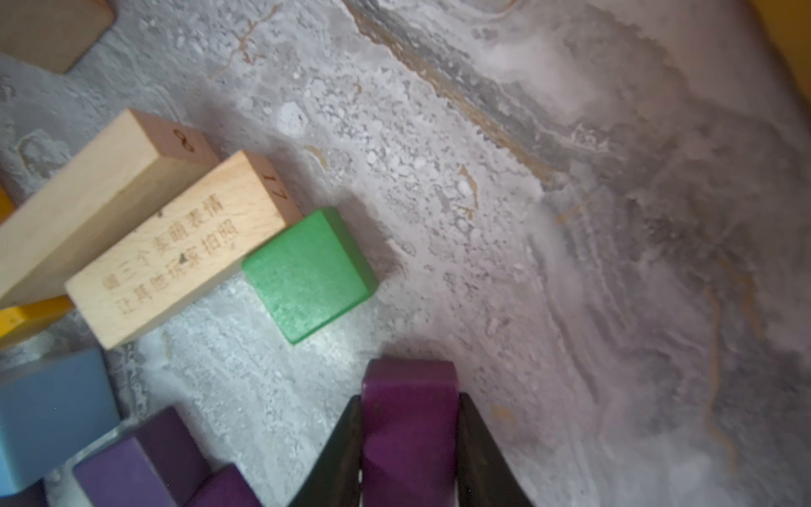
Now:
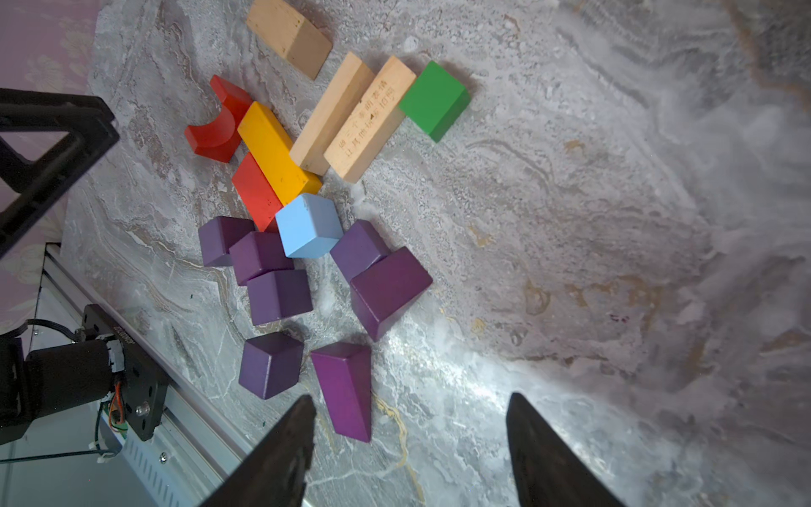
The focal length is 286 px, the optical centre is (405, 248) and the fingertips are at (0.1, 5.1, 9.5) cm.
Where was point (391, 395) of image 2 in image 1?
out of view
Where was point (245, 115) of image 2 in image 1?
out of view
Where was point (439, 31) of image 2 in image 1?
[350, 127]
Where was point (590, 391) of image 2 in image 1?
out of view
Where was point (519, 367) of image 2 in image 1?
out of view
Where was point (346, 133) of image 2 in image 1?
[121, 264]
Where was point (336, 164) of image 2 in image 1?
[95, 317]
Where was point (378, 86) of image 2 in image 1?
[202, 204]
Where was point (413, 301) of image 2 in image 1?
out of view
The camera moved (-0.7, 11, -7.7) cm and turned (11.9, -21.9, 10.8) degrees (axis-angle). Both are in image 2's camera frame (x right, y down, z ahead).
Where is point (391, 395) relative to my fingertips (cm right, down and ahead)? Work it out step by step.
Match in image 1: out of view, so can't triangulate
Depth by eye ≈ 18.5 cm
Right of the camera ≈ -0.9 cm
Down from the camera ≈ 8.9 cm
Offset = (right, down, depth) - fingertips = (-0.9, 8.9, 18.5) - (0.1, 5.1, 9.5) = (-1.0, 3.8, 9.0) cm
Is that point where the fingertips would close? no
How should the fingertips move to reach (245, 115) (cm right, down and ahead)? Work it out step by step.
Match in image 1: out of view, so can't triangulate
Depth by eye ≈ 24.5 cm
Right of the camera ≈ -13.8 cm
Down from the camera ≈ -10.7 cm
Offset = (right, down, depth) - fingertips = (-13.8, -10.7, 24.5) - (0.1, 5.1, 9.5) = (-13.9, -15.8, 15.0) cm
Is that point where the fingertips would close? no
